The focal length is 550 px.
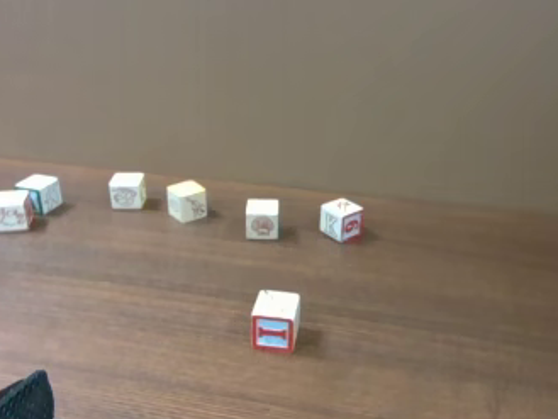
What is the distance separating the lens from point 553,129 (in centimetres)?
55.4

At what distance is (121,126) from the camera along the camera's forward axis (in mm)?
663

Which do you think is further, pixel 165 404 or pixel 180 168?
pixel 180 168

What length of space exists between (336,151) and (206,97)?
6.25 inches

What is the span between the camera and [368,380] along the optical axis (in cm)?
35.8

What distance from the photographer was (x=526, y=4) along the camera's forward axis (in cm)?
51.1

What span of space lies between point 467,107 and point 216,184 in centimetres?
29.2

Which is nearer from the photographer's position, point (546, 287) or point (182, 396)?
point (182, 396)

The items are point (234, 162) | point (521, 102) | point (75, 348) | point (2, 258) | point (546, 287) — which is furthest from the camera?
point (234, 162)

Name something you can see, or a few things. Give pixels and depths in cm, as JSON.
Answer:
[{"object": "red-marked cube", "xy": [275, 323], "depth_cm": 37.8}]

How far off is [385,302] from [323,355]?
0.273 ft

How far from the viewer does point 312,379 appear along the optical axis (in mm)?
360

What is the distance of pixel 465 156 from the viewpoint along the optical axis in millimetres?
586

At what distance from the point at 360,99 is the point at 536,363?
32.5 centimetres

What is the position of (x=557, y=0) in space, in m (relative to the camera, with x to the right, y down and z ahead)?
(0.267, -0.200, 0.504)

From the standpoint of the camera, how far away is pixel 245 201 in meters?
0.61

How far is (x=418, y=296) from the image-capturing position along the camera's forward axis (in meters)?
0.45

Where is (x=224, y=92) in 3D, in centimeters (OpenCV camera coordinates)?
(-5.9, -13.0, 61.7)
